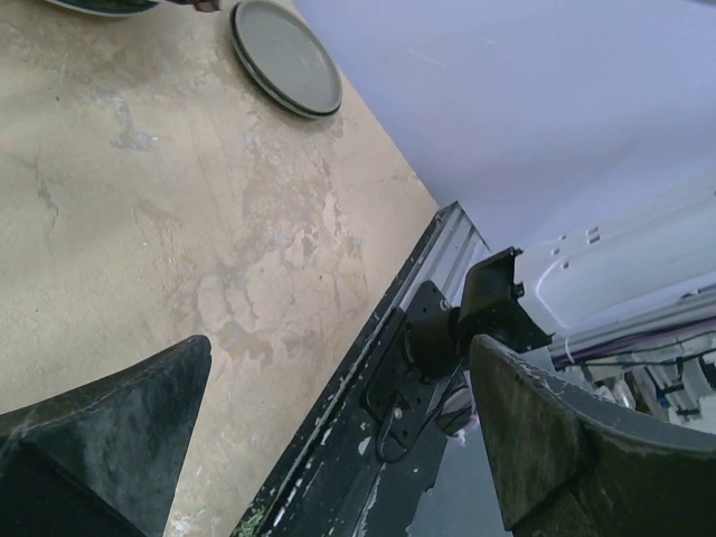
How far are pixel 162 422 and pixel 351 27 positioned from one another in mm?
610

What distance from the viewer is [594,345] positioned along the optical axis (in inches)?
26.34

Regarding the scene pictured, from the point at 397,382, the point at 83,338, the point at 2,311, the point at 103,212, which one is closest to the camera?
the point at 2,311

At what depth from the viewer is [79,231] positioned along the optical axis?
0.276 m

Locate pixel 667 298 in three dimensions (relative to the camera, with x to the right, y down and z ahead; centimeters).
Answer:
(43.1, 3.7, 61.1)

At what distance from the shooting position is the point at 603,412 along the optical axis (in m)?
0.082

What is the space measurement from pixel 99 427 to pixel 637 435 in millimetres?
96

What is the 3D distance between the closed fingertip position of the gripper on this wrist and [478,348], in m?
0.046

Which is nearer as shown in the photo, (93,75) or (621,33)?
(93,75)

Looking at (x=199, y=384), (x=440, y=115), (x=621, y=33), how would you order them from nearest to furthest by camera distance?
(x=199, y=384)
(x=621, y=33)
(x=440, y=115)

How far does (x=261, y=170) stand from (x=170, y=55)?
0.127 meters

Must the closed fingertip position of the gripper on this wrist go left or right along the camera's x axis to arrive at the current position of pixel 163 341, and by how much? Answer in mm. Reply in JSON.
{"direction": "left", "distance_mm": 125}

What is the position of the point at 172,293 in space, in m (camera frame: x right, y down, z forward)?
(-0.134, 0.015, 0.305)

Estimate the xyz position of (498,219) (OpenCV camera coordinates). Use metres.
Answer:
(0.207, -0.081, 0.668)

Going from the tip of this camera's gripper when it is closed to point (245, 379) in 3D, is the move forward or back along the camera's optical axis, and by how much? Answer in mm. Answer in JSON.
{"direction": "forward", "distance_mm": 171}

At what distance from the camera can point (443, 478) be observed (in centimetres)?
41.7

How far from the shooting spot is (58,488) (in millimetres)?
73

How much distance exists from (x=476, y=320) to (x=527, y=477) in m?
0.273

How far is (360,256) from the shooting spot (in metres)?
0.470

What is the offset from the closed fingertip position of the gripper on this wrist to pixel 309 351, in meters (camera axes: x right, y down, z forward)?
(-0.038, 0.043, 0.223)

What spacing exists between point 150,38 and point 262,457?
36.2 centimetres

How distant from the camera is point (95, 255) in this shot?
27.7 centimetres

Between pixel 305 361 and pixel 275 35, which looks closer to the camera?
pixel 305 361

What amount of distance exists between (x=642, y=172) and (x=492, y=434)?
560 millimetres

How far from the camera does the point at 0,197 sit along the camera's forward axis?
25.2cm

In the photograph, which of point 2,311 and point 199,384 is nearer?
point 199,384

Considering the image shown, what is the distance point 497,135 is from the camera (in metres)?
0.600
